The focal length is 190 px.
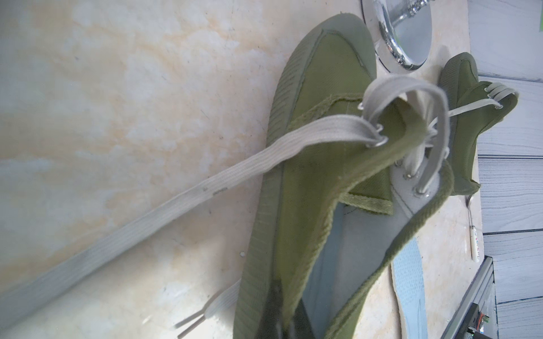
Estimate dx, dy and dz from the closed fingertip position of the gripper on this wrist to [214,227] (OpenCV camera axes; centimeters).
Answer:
(-4.3, -1.8, 3.5)

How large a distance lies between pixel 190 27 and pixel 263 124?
7.5cm

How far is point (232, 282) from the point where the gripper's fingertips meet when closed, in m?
0.056

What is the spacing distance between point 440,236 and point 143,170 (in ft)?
1.533

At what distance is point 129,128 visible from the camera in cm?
10.5

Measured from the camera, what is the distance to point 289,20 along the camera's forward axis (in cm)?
16.7

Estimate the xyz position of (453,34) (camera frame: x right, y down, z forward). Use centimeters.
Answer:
(38.1, -29.1, 41.1)

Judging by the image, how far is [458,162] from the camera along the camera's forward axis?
0.911 feet

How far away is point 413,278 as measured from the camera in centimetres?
28.4

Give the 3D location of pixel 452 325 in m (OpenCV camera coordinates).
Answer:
(0.347, 0.274, 0.373)

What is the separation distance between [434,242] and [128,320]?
0.435 m

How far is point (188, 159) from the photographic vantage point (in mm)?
121

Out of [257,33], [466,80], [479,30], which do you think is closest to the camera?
[257,33]

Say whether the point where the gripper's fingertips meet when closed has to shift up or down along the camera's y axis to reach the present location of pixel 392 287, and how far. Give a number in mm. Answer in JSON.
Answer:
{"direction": "down", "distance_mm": 89}

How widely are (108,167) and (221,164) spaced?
0.060 metres

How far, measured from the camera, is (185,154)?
4.74 inches

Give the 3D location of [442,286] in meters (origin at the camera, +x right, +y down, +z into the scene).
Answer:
(0.316, 0.193, 0.361)

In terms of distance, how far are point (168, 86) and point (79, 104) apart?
1.69 inches

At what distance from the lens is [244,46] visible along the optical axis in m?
0.144

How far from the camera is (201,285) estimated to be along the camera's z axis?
0.125 meters

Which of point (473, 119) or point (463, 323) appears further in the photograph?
point (463, 323)

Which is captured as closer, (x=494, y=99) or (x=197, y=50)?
(x=197, y=50)

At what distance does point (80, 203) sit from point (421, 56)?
1.255 feet

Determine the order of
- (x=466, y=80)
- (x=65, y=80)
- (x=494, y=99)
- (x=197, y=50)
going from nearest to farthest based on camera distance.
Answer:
1. (x=65, y=80)
2. (x=197, y=50)
3. (x=494, y=99)
4. (x=466, y=80)

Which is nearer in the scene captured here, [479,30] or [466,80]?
[466,80]

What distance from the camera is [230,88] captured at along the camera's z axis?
137 mm

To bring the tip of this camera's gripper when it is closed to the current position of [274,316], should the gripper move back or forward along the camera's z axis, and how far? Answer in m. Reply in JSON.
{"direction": "back", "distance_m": 0.027}
